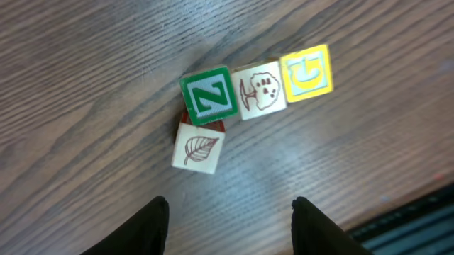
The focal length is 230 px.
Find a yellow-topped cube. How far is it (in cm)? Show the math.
Pixel: (305, 64)
Edges: (282, 78), (330, 68)
Apparent span = √((330 - 282)² + (78 - 68)²) = 49 px
Real span ≈ 3.1 cm
Depth = focal length × real span / apparent span = 230 × 3.1 / 49 = 14.6 cm
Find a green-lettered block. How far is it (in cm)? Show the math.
Pixel: (207, 88)
Edges: (203, 72), (216, 120)
Apparent span = √((216 - 203)² + (120 - 72)²) = 50 px
Real span ≈ 3.0 cm
Depth = focal length × real span / apparent span = 230 × 3.0 / 50 = 13.8 cm
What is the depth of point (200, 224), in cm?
20.1
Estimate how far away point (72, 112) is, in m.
0.162
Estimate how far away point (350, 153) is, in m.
0.193
